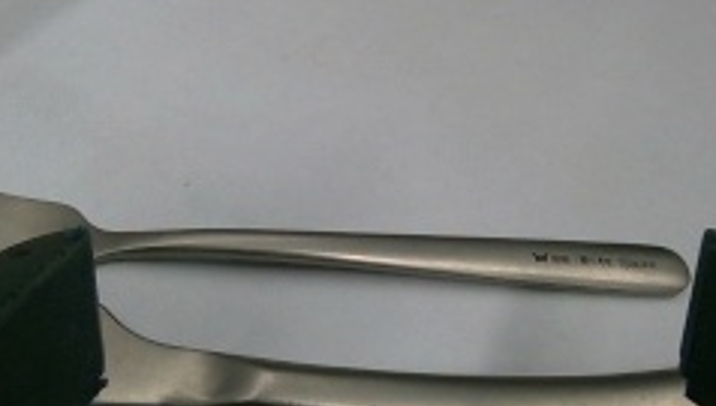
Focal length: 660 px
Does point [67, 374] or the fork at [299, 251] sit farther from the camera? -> fork at [299, 251]
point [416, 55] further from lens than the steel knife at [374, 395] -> Yes
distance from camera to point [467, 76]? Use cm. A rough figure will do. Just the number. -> 19
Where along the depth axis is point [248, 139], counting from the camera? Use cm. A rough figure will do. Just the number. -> 16
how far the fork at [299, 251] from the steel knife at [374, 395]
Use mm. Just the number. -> 35
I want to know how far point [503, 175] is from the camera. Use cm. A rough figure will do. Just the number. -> 17
